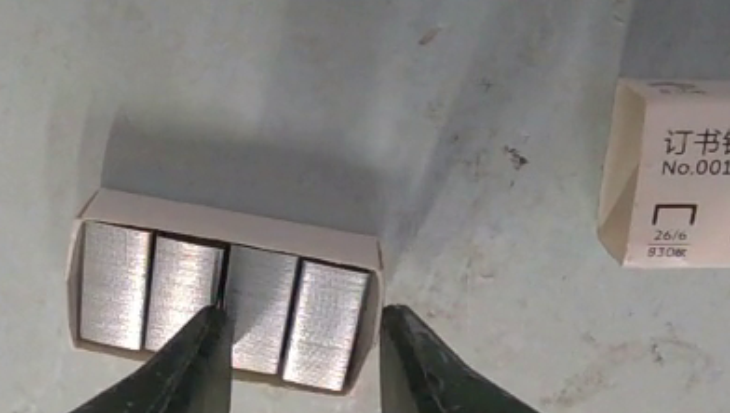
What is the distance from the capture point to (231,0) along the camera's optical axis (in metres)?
0.14

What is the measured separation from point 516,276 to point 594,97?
0.04 m

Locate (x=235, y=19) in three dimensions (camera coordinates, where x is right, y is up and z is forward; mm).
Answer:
(-23, 32, 138)

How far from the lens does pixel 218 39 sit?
0.456 ft

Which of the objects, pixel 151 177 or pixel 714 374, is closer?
pixel 151 177

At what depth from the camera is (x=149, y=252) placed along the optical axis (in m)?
0.15

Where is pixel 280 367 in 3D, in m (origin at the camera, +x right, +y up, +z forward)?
(-0.017, -0.032, 0.160)

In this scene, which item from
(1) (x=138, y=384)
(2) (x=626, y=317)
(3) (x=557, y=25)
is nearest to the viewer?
(1) (x=138, y=384)

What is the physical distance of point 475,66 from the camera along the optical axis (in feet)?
0.47

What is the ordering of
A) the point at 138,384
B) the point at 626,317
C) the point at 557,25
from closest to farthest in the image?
the point at 138,384 < the point at 557,25 < the point at 626,317

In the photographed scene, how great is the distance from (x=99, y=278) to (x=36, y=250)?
17 millimetres

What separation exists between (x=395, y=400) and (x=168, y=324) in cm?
4.8

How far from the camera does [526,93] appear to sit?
0.475 feet

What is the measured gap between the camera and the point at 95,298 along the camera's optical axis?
0.493ft

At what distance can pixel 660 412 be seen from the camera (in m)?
0.17

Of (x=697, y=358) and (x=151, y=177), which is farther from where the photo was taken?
(x=697, y=358)

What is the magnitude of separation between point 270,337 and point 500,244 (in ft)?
0.16

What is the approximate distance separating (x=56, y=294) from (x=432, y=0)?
0.09 m

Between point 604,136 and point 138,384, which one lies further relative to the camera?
point 604,136

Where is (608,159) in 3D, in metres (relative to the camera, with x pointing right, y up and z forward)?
(0.044, 0.009, 0.149)

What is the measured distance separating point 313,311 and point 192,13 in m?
0.06

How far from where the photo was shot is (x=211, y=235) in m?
0.15

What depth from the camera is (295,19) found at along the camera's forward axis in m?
0.14
